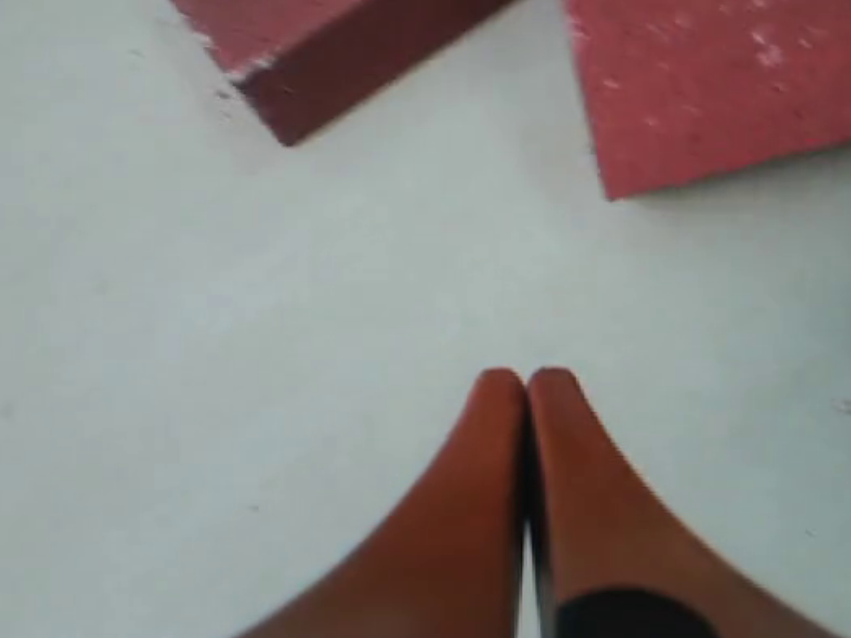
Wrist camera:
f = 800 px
Pointing the fingers straight at the brick at x=767, y=12 calls for a shift of 7.2 cm right and 4.6 cm up.
